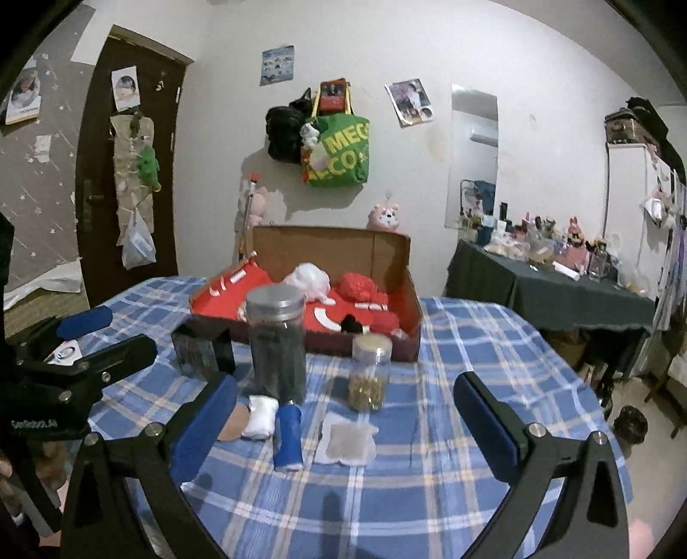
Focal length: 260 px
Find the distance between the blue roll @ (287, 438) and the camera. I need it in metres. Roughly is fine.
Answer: 0.21 metres.
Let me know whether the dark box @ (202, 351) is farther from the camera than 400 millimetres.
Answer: Nope.
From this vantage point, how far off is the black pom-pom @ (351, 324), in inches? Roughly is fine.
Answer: 15 inches.
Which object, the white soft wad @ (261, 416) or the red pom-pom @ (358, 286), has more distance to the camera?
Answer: The red pom-pom.
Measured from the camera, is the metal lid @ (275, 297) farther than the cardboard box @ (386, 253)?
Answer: Nope.
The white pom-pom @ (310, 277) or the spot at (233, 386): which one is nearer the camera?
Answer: The spot at (233, 386).
